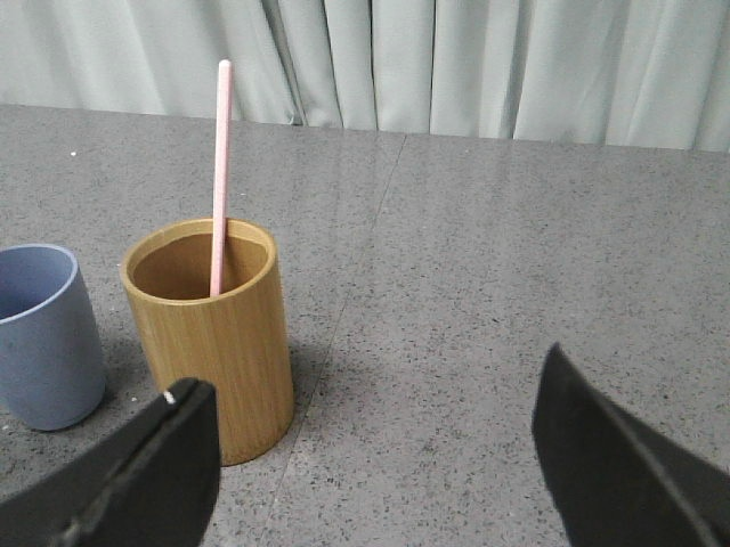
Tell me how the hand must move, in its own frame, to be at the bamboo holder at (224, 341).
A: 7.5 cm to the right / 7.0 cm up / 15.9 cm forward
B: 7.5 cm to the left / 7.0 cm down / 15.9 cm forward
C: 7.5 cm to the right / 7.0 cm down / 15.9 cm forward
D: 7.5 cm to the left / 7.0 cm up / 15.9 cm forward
B

